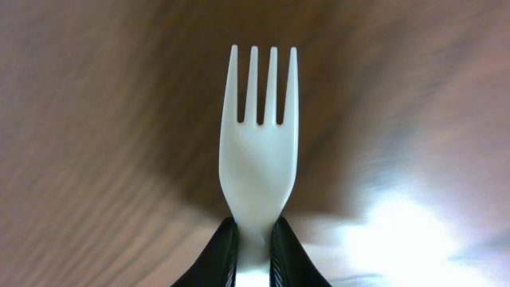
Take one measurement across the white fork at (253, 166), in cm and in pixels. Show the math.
True size ≈ 2.6 cm
Edges: (219, 165), (296, 168)
Apparent size = √((296 − 219)² + (168 − 165)²) = 77 px
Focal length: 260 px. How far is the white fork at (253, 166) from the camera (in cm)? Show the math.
Depth = focal length × true size ÷ apparent size = 260 × 2.6 ÷ 77 = 8.8 cm
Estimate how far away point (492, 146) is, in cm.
7.7
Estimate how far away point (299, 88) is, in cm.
8.2
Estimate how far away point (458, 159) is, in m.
0.08
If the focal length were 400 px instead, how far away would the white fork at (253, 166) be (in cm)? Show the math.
Depth = focal length × true size ÷ apparent size = 400 × 2.6 ÷ 77 = 13.5 cm
